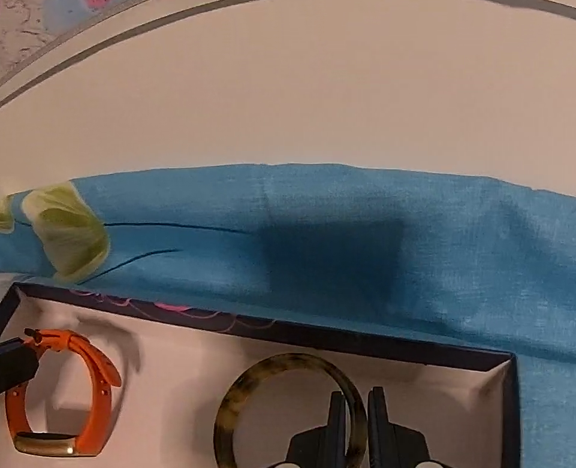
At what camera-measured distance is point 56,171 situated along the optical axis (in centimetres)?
26.9

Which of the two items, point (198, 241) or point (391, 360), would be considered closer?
point (391, 360)

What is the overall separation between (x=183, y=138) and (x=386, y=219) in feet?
0.418

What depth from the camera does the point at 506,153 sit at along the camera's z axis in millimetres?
148

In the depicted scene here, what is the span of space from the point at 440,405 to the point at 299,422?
0.057m

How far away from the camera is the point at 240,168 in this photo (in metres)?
0.204

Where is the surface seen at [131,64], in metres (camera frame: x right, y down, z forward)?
(-0.093, -0.102, 0.185)

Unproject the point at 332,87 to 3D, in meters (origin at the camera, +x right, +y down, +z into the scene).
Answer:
(0.018, -0.069, 0.163)

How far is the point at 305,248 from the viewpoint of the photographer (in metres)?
0.190

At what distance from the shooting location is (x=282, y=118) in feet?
0.598

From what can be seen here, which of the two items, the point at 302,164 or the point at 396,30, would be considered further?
the point at 302,164

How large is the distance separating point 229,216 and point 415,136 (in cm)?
10.5

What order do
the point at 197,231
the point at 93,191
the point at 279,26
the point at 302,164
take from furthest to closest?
the point at 93,191 > the point at 197,231 > the point at 302,164 > the point at 279,26

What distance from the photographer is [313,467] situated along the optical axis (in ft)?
0.232

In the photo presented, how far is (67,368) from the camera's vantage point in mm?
176

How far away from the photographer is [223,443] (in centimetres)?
12.4

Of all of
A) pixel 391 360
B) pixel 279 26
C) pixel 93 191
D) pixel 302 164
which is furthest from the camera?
pixel 93 191

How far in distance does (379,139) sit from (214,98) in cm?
8.8

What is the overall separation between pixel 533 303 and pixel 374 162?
10.8 cm

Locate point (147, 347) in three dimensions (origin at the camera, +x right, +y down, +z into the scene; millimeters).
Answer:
(-73, 53, 170)

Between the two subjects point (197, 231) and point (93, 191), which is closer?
point (197, 231)

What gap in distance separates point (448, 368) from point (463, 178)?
0.302ft

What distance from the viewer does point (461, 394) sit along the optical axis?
122 millimetres
